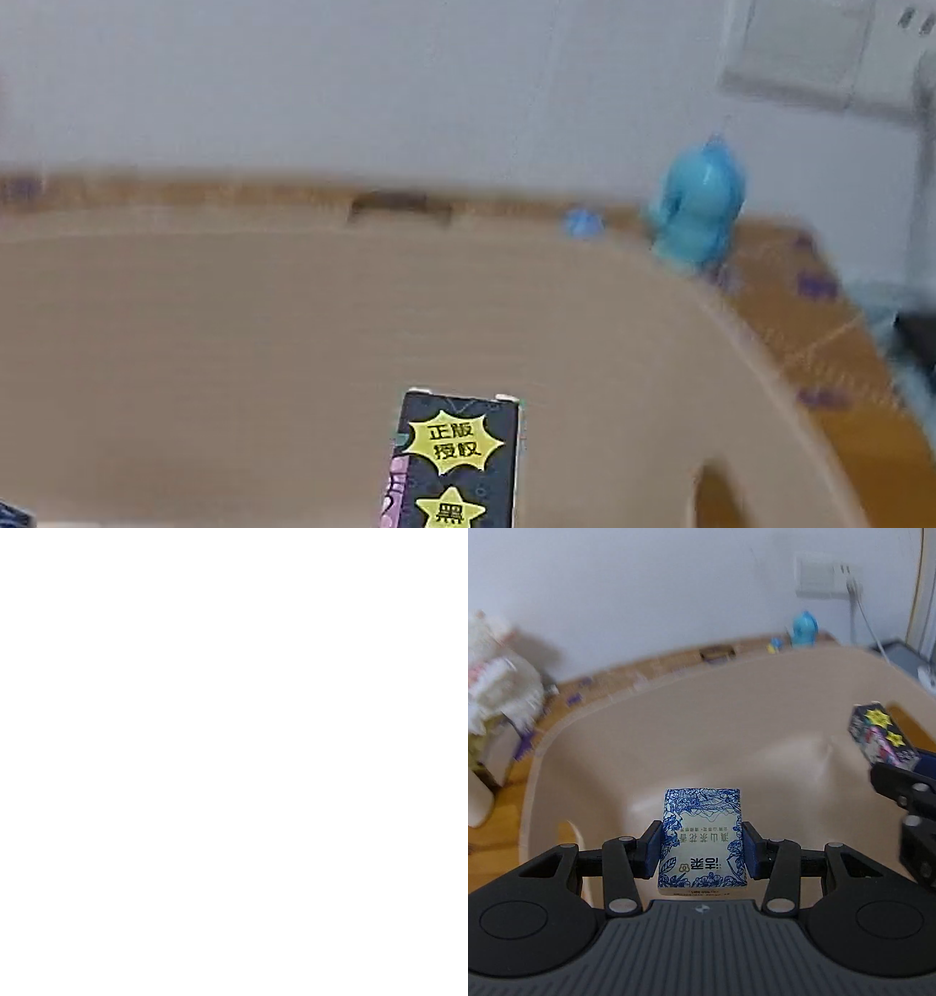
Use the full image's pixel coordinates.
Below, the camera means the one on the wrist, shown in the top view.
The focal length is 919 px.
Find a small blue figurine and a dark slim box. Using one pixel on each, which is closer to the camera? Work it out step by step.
Small blue figurine: at (702, 204), depth ≈ 46.8 cm
Dark slim box: at (456, 516), depth ≈ 14.1 cm
Depths: 14.1 < 46.8
Closer: dark slim box
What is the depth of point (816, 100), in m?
0.515
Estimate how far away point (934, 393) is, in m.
0.506
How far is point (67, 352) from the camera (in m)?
0.267
